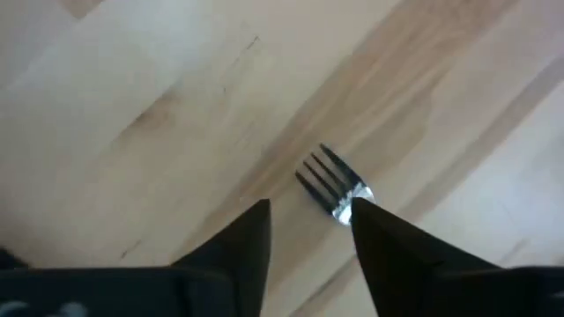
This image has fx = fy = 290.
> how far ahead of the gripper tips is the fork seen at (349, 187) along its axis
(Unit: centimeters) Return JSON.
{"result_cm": 7}
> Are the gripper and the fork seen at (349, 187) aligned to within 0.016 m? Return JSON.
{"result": false}
